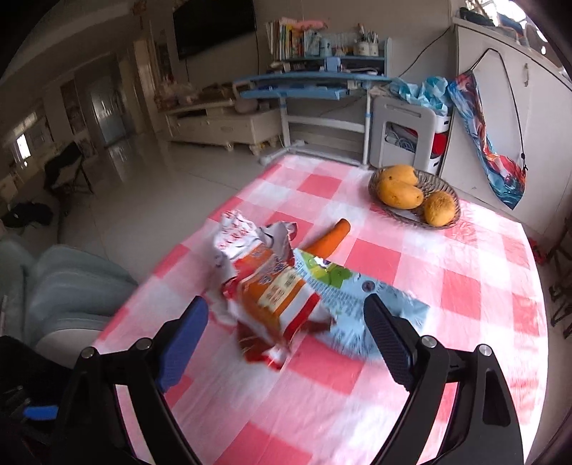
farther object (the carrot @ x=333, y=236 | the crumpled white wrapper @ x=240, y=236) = the carrot
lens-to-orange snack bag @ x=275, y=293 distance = 14.4 cm
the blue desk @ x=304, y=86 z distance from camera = 81.7 cm
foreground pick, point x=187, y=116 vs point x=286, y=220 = point x=286, y=220
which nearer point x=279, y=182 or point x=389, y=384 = point x=389, y=384
